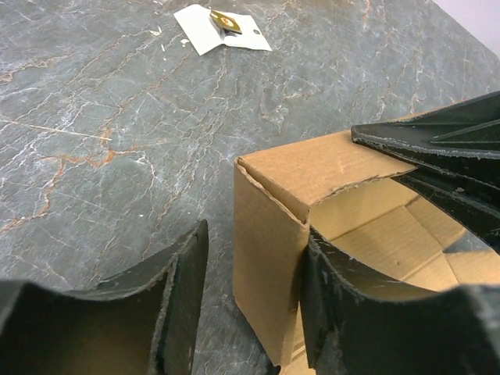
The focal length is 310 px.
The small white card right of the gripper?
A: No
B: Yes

A

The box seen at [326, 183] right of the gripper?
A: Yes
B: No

A

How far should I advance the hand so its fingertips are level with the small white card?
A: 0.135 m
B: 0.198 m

B

